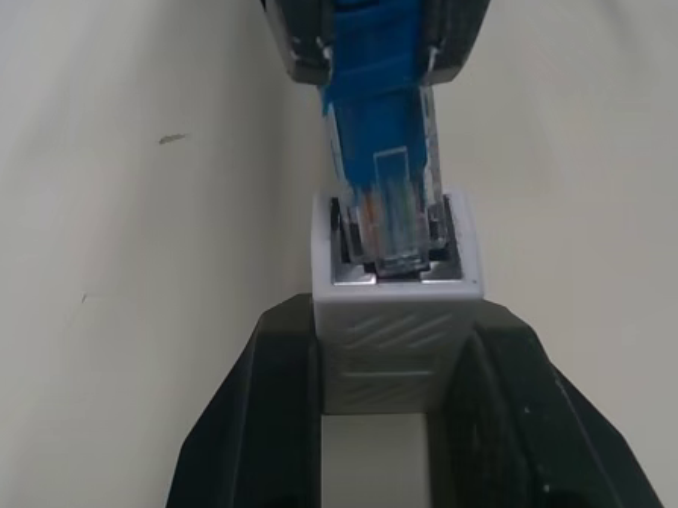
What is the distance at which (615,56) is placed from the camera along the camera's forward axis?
0.148 m

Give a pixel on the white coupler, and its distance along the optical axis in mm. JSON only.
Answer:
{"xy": [395, 307], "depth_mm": 73}

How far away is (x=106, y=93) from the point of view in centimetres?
14.7

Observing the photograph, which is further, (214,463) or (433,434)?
(433,434)

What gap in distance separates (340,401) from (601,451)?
38 mm

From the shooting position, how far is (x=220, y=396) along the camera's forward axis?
0.225 feet

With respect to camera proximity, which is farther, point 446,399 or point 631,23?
point 631,23

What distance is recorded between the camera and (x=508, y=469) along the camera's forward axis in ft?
0.207

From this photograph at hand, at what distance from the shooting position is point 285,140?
0.433ft

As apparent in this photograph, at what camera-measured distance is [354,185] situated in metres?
0.072

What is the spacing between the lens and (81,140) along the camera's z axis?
0.137 m

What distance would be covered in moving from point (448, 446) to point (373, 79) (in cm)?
5.4

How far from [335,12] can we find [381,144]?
16mm

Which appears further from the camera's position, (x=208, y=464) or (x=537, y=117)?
(x=537, y=117)

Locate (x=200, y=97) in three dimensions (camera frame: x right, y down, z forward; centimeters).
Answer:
(-3.3, -3.8, 14.4)

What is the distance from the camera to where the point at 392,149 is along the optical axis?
2.75 inches

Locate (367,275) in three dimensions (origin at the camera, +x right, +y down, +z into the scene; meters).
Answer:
(0.004, 0.003, 0.074)
